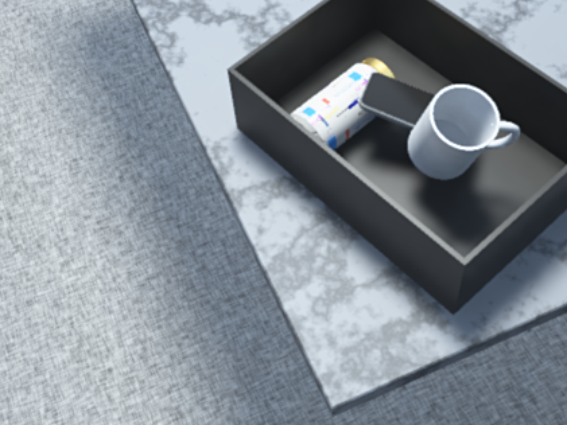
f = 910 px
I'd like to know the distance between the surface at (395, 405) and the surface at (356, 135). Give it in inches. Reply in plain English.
I get 36.8 in.

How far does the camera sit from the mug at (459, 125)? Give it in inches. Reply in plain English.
43.0 in, roughly.

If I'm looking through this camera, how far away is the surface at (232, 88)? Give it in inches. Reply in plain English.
44.5 in.

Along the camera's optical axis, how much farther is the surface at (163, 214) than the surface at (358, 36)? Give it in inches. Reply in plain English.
Depth difference is 38.3 in.

